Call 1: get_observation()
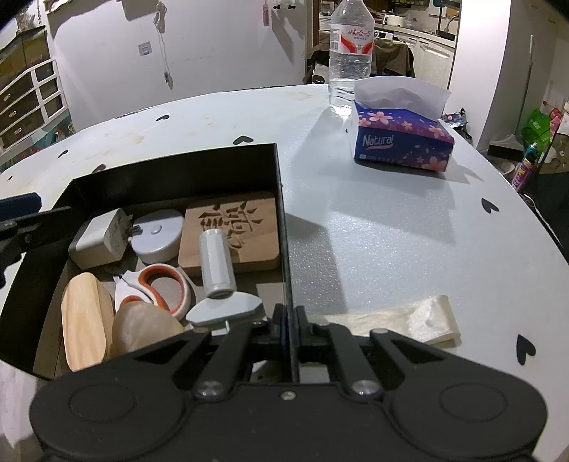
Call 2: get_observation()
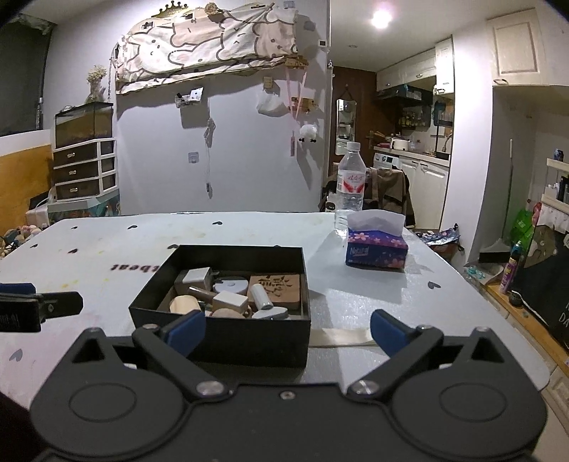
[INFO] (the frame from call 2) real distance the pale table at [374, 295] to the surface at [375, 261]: 94 mm
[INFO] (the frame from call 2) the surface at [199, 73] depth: 1005 mm
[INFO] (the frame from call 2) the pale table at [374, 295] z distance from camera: 399 mm
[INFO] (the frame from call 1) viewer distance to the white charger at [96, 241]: 169 mm
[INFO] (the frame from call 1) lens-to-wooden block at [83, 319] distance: 135 mm
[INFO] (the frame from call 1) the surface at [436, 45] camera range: 1227 mm
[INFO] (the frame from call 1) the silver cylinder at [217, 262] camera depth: 153 mm
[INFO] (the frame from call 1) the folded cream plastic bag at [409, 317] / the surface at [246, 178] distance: 158 mm
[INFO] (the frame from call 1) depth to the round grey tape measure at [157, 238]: 193 mm
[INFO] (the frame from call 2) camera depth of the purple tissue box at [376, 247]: 465 mm
